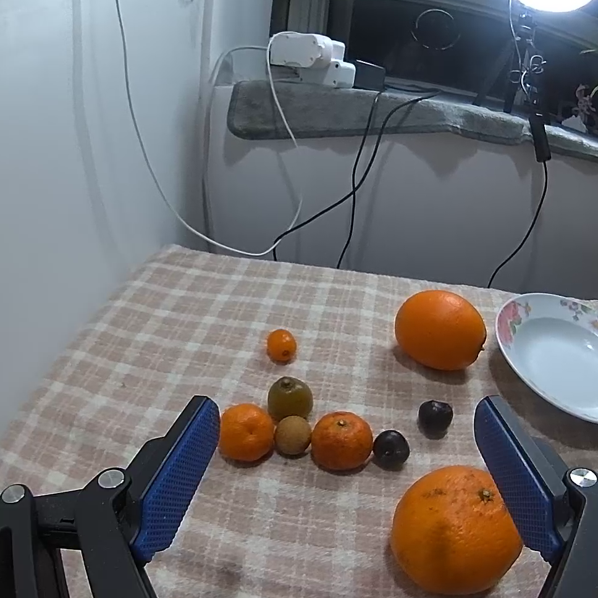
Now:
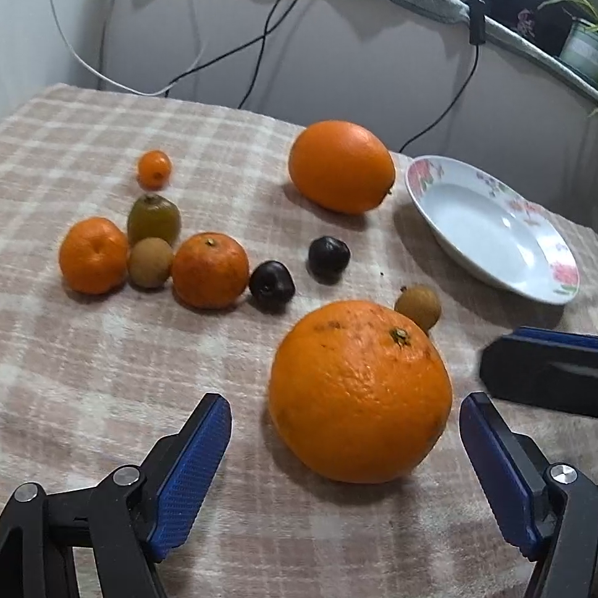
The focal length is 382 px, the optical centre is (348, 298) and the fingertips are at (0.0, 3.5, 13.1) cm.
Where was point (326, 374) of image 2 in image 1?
[431, 529]
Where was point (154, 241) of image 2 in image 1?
[294, 420]
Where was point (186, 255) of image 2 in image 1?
[323, 434]
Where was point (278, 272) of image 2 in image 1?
[395, 439]
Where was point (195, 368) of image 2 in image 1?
[334, 517]
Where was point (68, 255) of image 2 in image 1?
[226, 436]
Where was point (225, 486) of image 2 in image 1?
out of view
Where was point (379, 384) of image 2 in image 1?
[467, 533]
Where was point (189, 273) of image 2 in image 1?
[327, 449]
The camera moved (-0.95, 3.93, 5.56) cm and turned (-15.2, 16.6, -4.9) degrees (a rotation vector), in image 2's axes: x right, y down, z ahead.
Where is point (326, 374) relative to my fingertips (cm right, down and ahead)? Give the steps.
Same point in image 1: (431, 529)
Lens distortion: too large to triangulate
Depth ≈ 12.0 cm
Right of the camera = (x - centre x) · depth / focal length = (326 - 348) · 12.0 / 382 = -0.7 cm
Down from the camera = (y - centre y) · depth / focal length = (374 - 298) · 12.0 / 382 = 2.4 cm
From the fingertips = (right, down, depth) - fingertips = (-0.7, 2.4, 12.0) - (0.0, 3.5, 13.1) = (-0.7, -1.1, -1.1) cm
Between the fingers? maybe
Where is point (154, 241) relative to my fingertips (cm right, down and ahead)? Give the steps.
Same point in image 1: (294, 420)
Lens distortion: too large to triangulate
Depth ≈ 17.1 cm
Right of the camera ≈ -9.6 cm
Down from the camera ≈ -2.8 cm
From the fingertips = (right, down, depth) - fingertips = (-9.6, -2.8, 17.1) - (0.0, 3.5, 13.1) = (-9.6, -6.3, 4.0) cm
Between the fingers? no
